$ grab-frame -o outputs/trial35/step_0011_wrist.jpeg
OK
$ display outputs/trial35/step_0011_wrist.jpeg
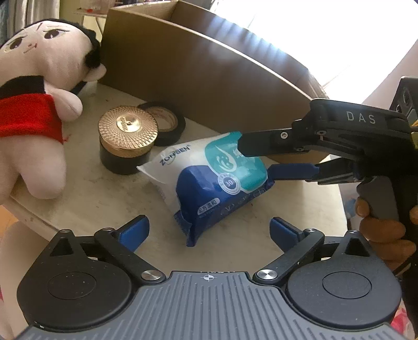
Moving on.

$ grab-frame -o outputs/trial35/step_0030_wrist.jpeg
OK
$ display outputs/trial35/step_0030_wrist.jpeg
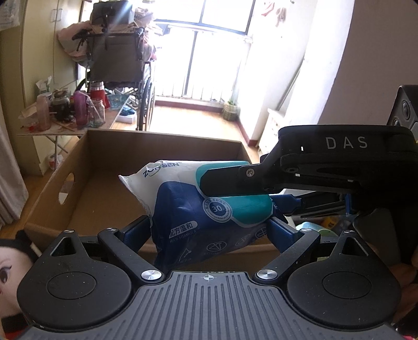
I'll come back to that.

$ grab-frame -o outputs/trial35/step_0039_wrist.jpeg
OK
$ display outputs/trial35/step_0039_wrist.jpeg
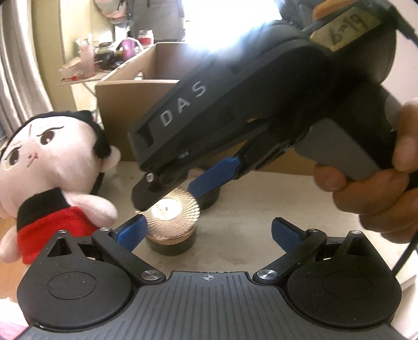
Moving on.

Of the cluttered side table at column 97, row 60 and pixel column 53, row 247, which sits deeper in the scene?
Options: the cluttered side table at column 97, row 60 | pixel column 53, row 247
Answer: the cluttered side table at column 97, row 60
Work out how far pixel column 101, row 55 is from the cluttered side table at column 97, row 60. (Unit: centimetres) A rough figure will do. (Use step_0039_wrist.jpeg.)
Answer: 4 centimetres.
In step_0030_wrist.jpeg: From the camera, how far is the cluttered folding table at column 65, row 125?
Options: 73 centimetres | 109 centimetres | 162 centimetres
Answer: 73 centimetres
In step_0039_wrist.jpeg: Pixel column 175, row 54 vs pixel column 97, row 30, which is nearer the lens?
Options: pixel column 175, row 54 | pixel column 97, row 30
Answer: pixel column 175, row 54
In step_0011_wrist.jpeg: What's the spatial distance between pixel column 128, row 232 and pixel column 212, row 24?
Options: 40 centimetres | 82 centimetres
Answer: 40 centimetres
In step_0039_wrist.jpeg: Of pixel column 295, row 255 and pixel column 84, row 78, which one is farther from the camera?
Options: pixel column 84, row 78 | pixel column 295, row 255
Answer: pixel column 84, row 78
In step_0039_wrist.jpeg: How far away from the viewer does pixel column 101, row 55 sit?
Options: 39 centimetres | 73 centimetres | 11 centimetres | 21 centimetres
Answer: 73 centimetres
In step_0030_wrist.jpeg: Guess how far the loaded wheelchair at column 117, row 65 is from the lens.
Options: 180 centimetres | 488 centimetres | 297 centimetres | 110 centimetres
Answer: 110 centimetres
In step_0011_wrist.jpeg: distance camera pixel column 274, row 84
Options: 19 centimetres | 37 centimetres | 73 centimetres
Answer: 19 centimetres
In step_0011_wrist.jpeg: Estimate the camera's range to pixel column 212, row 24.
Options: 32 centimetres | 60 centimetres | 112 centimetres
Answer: 32 centimetres
